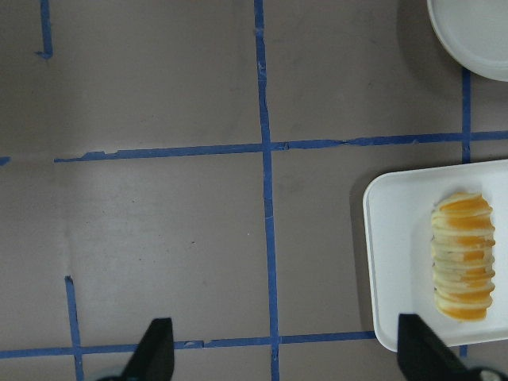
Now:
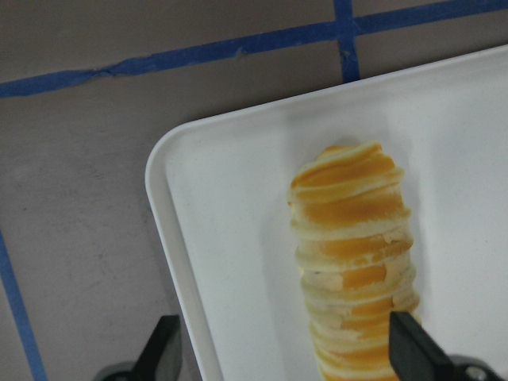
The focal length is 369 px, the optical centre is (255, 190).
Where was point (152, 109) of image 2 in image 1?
[367, 163]
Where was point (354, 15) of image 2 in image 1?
[471, 131]
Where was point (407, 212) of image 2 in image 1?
[494, 227]
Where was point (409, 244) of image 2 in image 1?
[493, 243]
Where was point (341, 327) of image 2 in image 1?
[460, 280]
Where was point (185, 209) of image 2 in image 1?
[375, 216]
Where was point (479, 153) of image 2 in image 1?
out of view
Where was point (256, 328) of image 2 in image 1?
[401, 285]
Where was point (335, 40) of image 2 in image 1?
[460, 142]
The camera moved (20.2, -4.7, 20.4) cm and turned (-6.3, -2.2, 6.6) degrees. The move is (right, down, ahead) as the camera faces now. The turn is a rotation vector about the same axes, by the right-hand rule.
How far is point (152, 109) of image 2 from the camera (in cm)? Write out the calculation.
Same point in image 1: (367, 163)
Lens distortion: small
Without the rotation = (367, 163) rotated by (6.3, 2.2, -6.6) degrees = (378, 107)
Parallax in x = 378 - 152 = 226 px
Pixels from centre = 378 - 255 = 123 px
Depth = (focal length · move right - pixels from centre · move ahead) / parallax = (369 · 20.2 - 123 · 20.4) / 226 = (7453.8 - 2509.2) / 226 = 4944.6 / 226 = 21.9 cm
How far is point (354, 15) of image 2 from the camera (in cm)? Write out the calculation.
Same point in image 1: (471, 131)
Lens distortion: small
Without the rotation = (471, 131) rotated by (6.3, 2.2, -6.6) degrees = (486, 60)
Parallax in x = 486 - 354 = 132 px
Pixels from centre = 486 - 255 = 231 px
Depth = (focal length · move right - pixels from centre · move ahead) / parallax = (369 · 20.2 - 231 · 20.4) / 132 = (7453.8 - 4712.4) / 132 = 2741.4 / 132 = 20.8 cm
